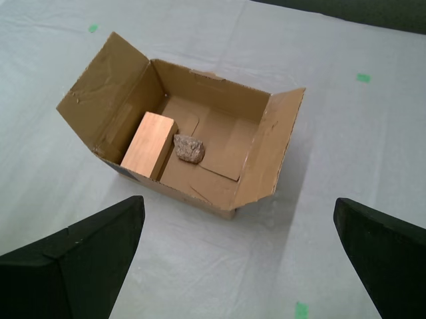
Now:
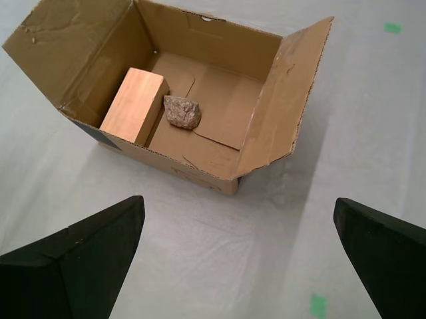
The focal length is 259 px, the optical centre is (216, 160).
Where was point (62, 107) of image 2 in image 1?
[95, 149]
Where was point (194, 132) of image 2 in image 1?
[199, 165]
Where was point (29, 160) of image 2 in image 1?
[60, 188]
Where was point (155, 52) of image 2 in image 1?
[166, 95]
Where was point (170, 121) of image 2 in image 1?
[179, 156]
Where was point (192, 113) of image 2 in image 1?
[197, 151]
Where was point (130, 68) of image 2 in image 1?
[146, 112]
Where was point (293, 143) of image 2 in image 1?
[274, 186]
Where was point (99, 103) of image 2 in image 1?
[121, 142]
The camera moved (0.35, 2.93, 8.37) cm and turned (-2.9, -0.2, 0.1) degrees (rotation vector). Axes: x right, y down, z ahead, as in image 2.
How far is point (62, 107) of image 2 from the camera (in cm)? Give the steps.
Match in image 1: (95, 149)
Lens distortion: small
Without the rotation = (95, 149) rotated by (2.9, 0.2, -0.1) degrees = (96, 136)
Disparity in x = 96 - 62 = 34 px
Pixels from centre = 96 - 216 = -120 px
Depth = (focal length * move right - pixels from centre * move ahead) / disparity = (259 * 0.35 - (-120) * 8.37) / 34 = (90.65 - (-1004.4)) / 34 = 1095.05 / 34 = 32.2 cm
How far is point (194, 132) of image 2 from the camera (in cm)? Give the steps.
Match in image 1: (199, 165)
Lens distortion: small
Without the rotation = (199, 165) rotated by (2.9, 0.2, -0.1) degrees = (200, 152)
Disparity in y = 152 - 132 = 20 px
Pixels from centre = 152 - 160 = -8 px
Depth = (focal length * move down - pixels from centre * move ahead) / disparity = (259 * 2.93 - (-8) * 8.37) / 20 = (758.87 - (-66.96)) / 20 = 825.83 / 20 = 41.3 cm
